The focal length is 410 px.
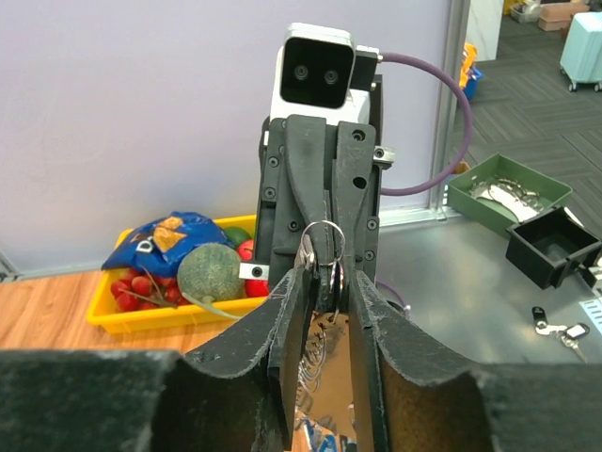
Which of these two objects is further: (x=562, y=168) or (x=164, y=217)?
(x=562, y=168)

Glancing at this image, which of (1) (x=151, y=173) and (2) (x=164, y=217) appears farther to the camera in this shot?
(2) (x=164, y=217)

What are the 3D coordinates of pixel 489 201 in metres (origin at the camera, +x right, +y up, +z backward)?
(0.451, 0.057, -0.941)

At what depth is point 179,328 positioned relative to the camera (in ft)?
2.542

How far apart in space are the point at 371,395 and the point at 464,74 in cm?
325.2

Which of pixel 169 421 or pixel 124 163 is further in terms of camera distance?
pixel 124 163

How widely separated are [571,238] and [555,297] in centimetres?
15.3

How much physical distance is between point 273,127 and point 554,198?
0.868 m

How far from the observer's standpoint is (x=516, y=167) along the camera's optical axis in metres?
0.948

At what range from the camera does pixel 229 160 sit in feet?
2.778

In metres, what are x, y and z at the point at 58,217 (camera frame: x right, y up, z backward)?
(-0.521, 0.019, -0.910)

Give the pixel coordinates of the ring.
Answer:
[325, 221]

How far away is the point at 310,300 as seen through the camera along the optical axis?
156 mm

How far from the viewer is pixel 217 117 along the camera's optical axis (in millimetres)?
787

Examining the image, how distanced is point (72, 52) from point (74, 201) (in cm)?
31.8

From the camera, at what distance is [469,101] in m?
3.135

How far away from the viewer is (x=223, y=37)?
2.274ft

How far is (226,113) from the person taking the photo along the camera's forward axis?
0.782m
